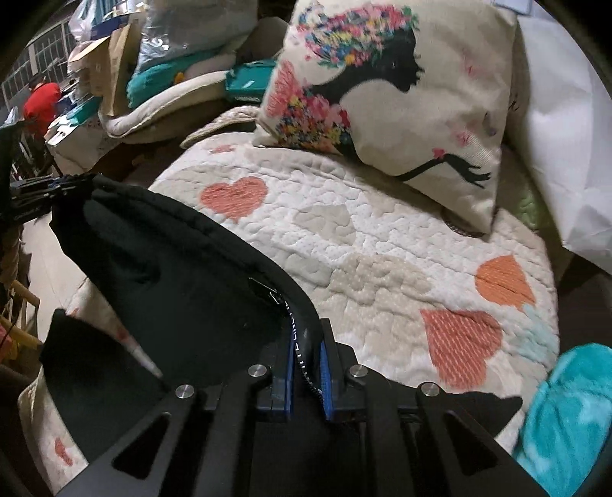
**Give me the range from the camera to the point at x=343, y=308. (in cm)**
I'd estimate 21.2 centimeters.

**If I'm looking through this camera, how far away is the point at x=454, y=280 (cm)?**
It's roughly 20.9 centimeters from the lens.

**what's the gap in depth from the point at x=338, y=123 to the point at x=214, y=143
(in cm)**
My estimate is 12.2 centimeters.

**The point at x=340, y=303 further away than the point at x=170, y=192? (Y/N)**
N

**how far away is the point at x=231, y=98 from the camera in this shot
(in cm)**
It's 37.9 centimeters away.

